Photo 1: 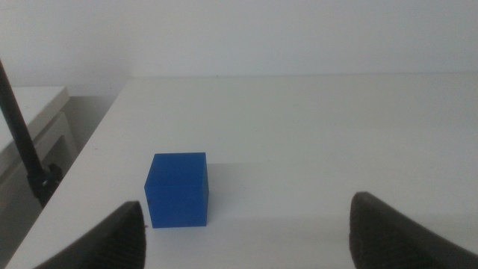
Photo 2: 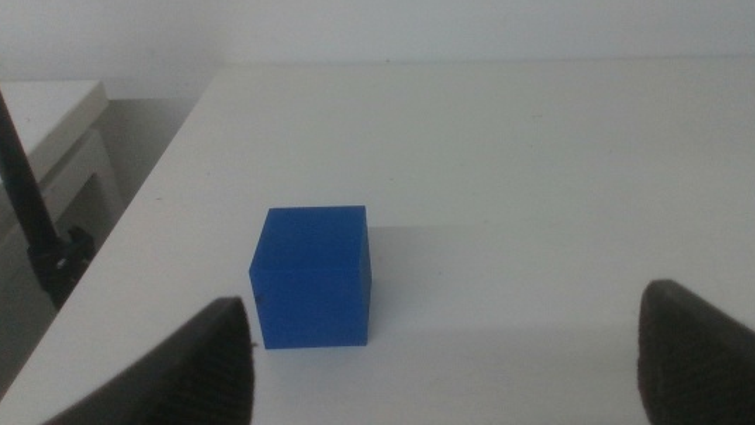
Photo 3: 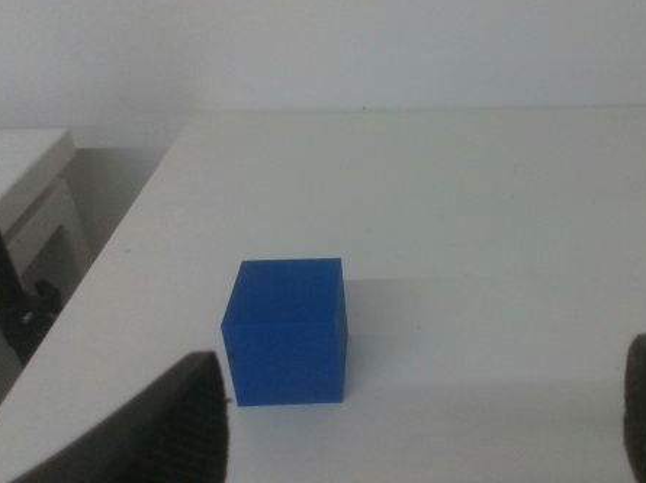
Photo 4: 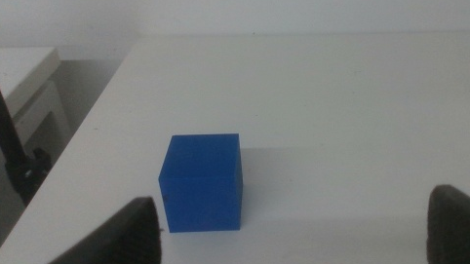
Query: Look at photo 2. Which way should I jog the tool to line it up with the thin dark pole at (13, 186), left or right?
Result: My answer: left.
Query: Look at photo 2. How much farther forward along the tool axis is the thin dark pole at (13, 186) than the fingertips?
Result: Something like 31.5 cm.
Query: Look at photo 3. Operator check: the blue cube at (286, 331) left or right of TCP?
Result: Confirmed: left.
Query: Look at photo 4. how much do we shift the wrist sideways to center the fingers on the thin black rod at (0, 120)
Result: Maybe 28.9 cm left.
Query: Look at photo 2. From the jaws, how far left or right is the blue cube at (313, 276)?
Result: Looks like 5.9 cm left.
